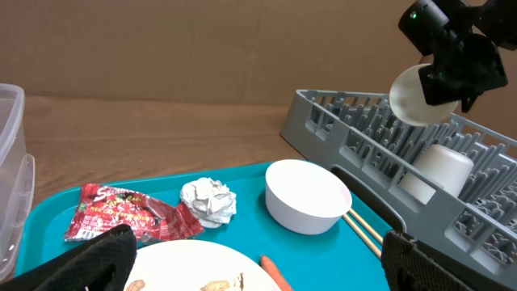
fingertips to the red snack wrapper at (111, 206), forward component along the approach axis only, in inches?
The along-axis distance from the fingertips to the red snack wrapper at (111, 206) works out to 6.0 inches.
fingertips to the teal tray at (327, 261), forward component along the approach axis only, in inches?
The along-axis distance from the fingertips to the teal tray at (327, 261) works out to 5.9 inches.
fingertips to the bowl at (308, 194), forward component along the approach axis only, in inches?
The along-axis distance from the fingertips to the bowl at (308, 194) works out to 8.7 inches.
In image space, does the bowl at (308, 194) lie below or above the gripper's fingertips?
The bowl at (308, 194) appears above the gripper's fingertips in the 2D image.
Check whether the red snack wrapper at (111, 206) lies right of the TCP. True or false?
false
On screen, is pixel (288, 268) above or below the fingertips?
In the image, pixel (288, 268) is below the fingertips.
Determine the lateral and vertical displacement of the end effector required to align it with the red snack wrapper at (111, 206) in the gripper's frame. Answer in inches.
The sideways and vertical offset from the gripper's axis to the red snack wrapper at (111, 206) is 6.2 inches left and 4.3 inches down.
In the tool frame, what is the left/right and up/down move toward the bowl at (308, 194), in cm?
In gripper coordinates, pointing the fingers straight at the bowl at (308, 194) calls for a shift of 6.6 centimetres right and 14.3 centimetres down.
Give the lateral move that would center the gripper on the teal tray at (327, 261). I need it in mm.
For the fingers to line up with the teal tray at (327, 261), the hand should shift 82 millimetres right.
